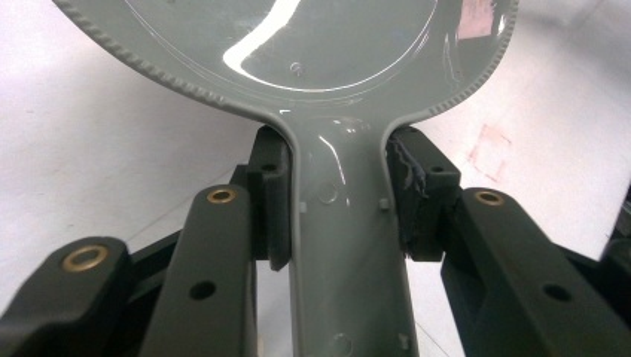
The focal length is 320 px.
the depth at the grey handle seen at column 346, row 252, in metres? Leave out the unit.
0.088
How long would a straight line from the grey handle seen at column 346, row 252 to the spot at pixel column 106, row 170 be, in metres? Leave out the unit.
0.131
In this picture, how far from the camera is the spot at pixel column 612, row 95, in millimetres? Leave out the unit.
300
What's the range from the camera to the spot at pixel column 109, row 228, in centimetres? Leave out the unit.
14.5
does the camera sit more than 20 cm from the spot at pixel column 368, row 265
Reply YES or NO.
NO
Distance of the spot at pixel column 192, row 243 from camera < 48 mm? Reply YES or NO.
NO
